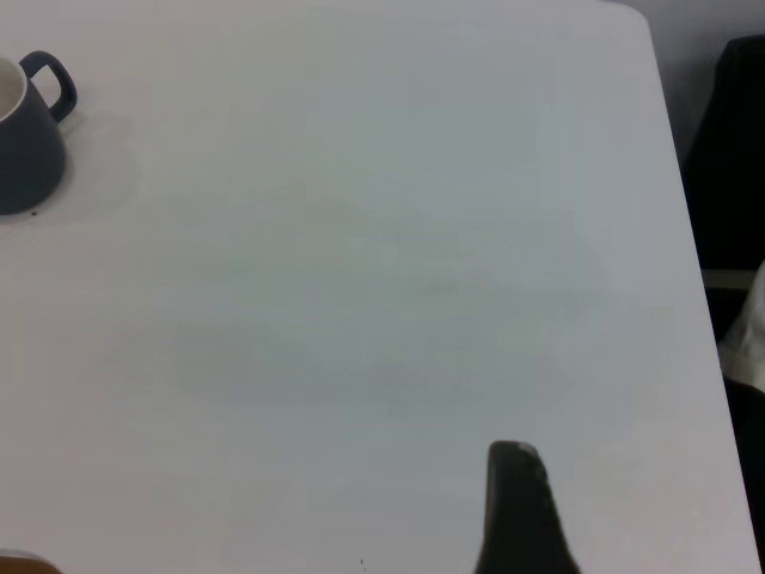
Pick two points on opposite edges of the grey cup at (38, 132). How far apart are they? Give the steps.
Real size ~ 11.0 cm
Edge pixels: (38, 50), (38, 203)
Size in pixels = 203 - 50 = 153 px
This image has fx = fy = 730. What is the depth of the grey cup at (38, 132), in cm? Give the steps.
Distance from the camera = focal length * real size / size in pixels = 730 * 11.0 / 153 = 52.5 cm
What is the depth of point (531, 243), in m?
0.566
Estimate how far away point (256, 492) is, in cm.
45.6
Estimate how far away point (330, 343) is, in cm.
51.0
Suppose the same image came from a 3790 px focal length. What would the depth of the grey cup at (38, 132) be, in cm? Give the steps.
Distance from the camera = focal length * real size / size in pixels = 3790 * 11.0 / 153 = 272.5 cm
